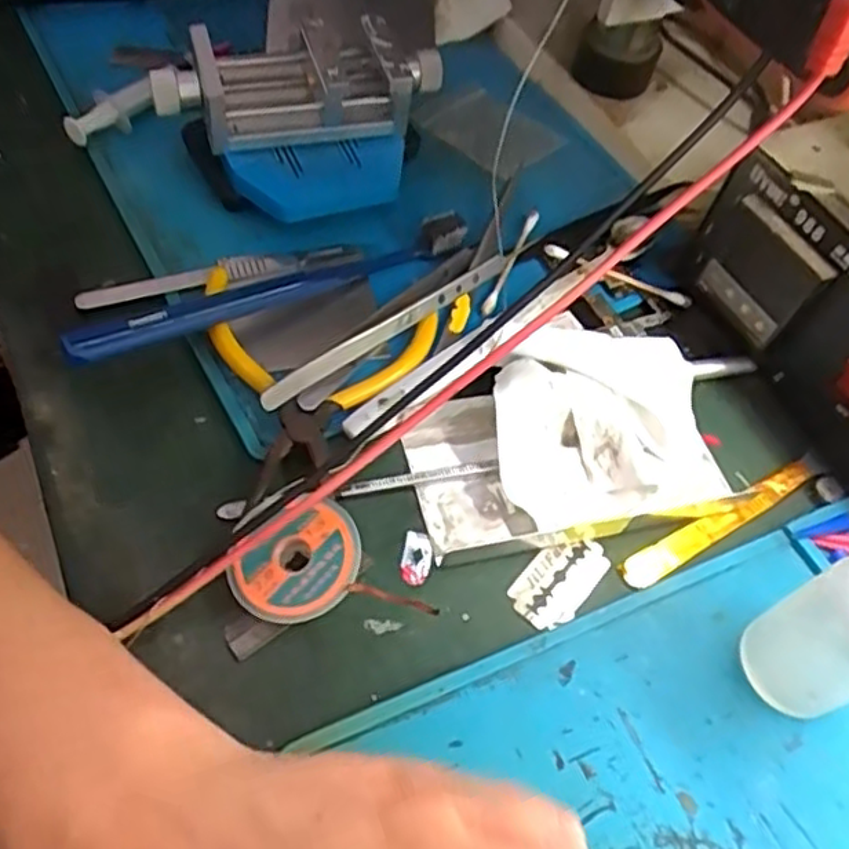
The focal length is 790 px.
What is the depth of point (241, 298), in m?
0.331
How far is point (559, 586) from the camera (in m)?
0.289
